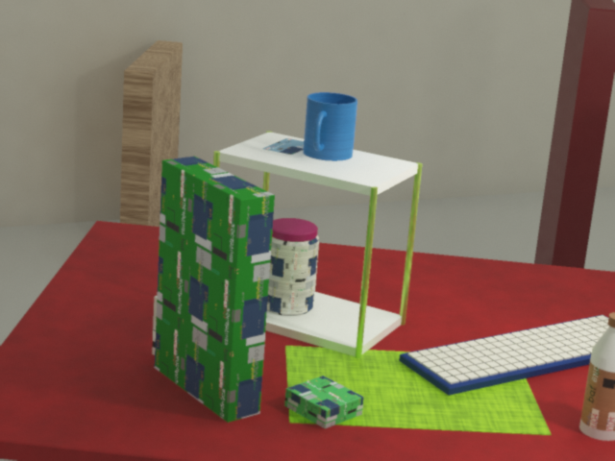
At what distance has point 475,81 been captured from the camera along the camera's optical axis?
4935mm

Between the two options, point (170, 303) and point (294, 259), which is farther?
point (294, 259)

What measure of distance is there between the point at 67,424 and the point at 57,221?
277.6cm

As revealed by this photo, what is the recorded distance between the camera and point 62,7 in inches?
165.03

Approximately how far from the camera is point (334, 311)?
2.134m

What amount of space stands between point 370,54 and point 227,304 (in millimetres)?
3101

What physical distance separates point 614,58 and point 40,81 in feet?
6.863

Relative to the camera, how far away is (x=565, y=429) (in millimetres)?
1823

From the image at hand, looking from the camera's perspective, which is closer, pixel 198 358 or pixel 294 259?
pixel 198 358

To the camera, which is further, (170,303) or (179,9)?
(179,9)

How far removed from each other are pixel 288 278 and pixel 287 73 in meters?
2.611

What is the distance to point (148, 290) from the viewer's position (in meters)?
2.202

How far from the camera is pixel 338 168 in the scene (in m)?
1.991

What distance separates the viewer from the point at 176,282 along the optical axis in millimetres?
1825

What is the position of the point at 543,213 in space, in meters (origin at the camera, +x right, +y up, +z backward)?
(0.618, 0.044, -3.319)

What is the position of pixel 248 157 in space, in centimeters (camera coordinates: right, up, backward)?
(-9.4, 11.7, -201.5)

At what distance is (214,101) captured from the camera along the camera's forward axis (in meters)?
4.522
